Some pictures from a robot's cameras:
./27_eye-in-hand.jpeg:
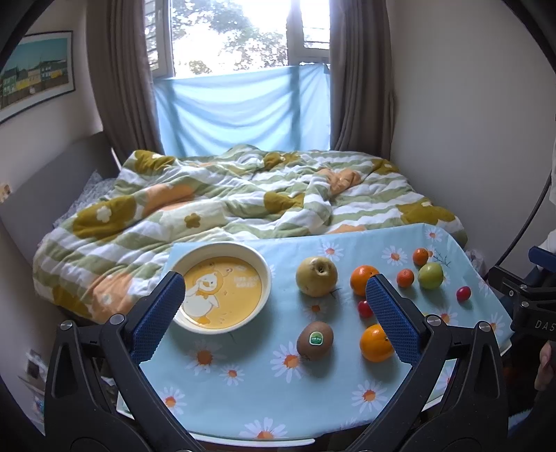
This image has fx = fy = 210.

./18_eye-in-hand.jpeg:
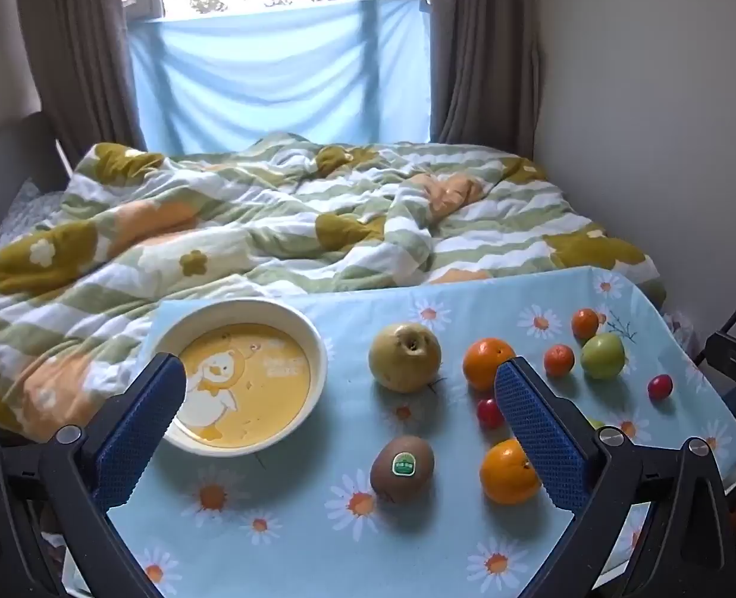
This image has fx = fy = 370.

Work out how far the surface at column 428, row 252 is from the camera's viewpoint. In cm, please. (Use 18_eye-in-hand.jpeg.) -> 81.4
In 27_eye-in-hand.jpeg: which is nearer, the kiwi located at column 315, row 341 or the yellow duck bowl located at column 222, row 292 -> kiwi
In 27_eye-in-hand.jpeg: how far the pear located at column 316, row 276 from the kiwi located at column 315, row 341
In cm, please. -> 10.5
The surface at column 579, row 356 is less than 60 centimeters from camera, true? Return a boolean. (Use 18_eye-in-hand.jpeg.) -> True
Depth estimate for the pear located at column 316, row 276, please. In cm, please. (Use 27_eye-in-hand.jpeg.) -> 32.4
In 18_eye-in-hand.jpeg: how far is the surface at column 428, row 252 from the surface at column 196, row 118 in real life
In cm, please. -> 122.8
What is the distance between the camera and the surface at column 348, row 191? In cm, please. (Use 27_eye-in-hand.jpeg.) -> 97.6
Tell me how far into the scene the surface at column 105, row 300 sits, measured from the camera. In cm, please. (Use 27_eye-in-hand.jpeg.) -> 51.7
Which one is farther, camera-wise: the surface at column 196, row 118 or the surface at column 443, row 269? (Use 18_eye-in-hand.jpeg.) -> surface at column 196, row 118
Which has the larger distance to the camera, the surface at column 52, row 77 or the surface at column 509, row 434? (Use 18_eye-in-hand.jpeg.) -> surface at column 52, row 77
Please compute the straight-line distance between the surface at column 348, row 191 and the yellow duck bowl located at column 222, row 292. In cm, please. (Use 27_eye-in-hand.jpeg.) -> 79.8
